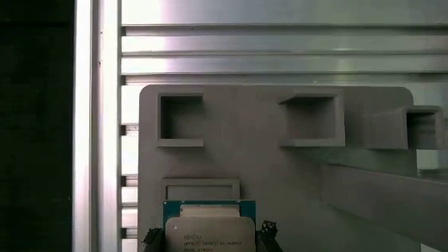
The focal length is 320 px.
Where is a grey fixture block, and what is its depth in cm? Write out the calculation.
Location: (413, 126)
Edges: (404, 106), (404, 149)
Size in pixels = 149 - 106 = 43 px
Real size: about 2.8 cm
Depth = focal length * real size / size in pixels = 320 * 2.8 / 43 = 20.8 cm
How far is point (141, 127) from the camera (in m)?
0.247
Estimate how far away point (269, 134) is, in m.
0.247
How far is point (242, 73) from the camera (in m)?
0.257
